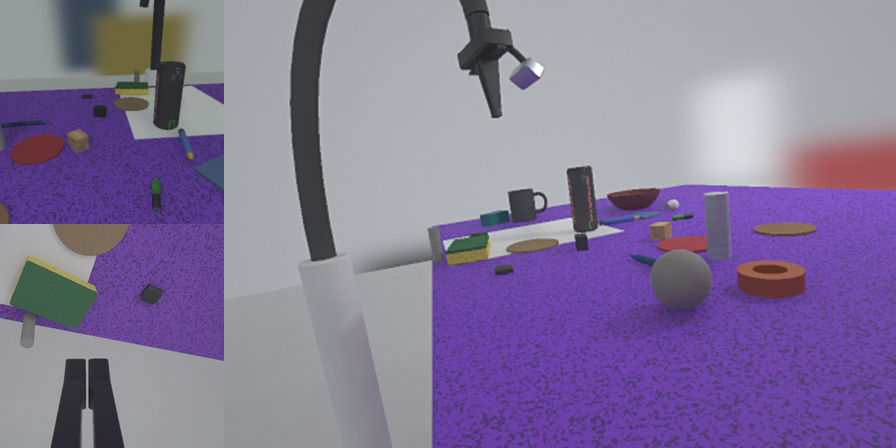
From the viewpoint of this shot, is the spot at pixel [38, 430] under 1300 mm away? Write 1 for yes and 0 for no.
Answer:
0
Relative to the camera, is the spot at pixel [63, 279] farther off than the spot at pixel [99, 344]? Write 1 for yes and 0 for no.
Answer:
0
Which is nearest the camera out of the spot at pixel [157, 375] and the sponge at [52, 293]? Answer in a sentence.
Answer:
Between the spot at pixel [157, 375] and the sponge at [52, 293], the one that comes first in depth is the sponge at [52, 293].
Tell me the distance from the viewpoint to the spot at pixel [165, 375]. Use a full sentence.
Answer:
The camera's distance to the spot at pixel [165, 375] comes out to 2051 mm.
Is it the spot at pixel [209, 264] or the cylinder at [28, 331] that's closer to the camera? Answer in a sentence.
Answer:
Looking at the spot at pixel [209, 264] and the cylinder at [28, 331], the camera sits closer to the cylinder at [28, 331].
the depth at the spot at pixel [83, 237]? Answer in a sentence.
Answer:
The camera is separated from the spot at pixel [83, 237] by 295 mm.
